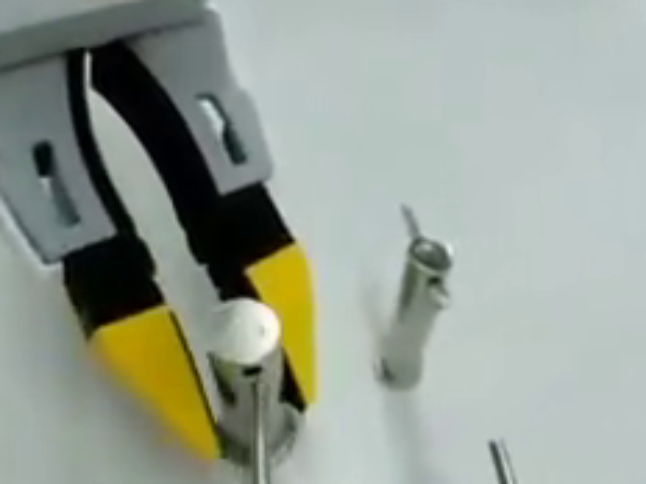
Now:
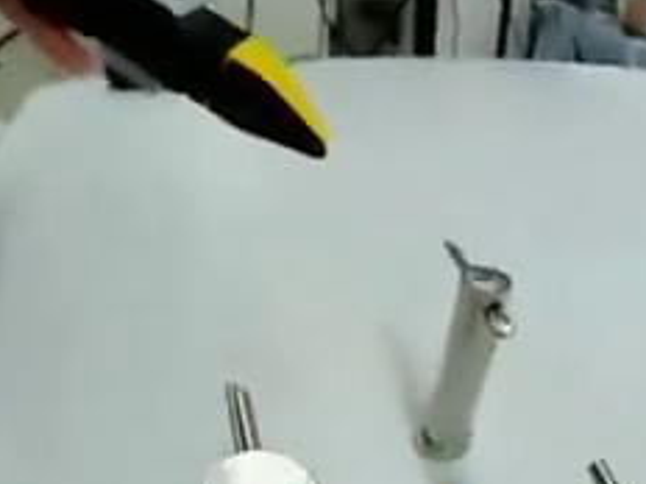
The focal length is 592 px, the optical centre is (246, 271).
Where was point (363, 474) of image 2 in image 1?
[326, 400]
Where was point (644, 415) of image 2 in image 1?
[588, 355]
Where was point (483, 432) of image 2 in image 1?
[435, 363]
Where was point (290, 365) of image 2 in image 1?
hidden
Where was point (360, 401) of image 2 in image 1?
[328, 330]
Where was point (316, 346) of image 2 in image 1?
hidden
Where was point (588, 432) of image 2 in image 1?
[532, 368]
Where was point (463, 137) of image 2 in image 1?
[450, 40]
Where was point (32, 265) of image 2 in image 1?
hidden
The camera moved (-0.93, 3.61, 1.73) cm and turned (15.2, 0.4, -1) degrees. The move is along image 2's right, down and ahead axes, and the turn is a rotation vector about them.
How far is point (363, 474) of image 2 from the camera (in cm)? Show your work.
Match in image 1: (326, 400)
Lens distortion: too large to triangulate
Estimated depth ≈ 16.4 cm
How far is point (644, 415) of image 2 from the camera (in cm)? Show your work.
Match in image 1: (588, 355)
Lens distortion: too large to triangulate
Estimated depth ≈ 16.9 cm
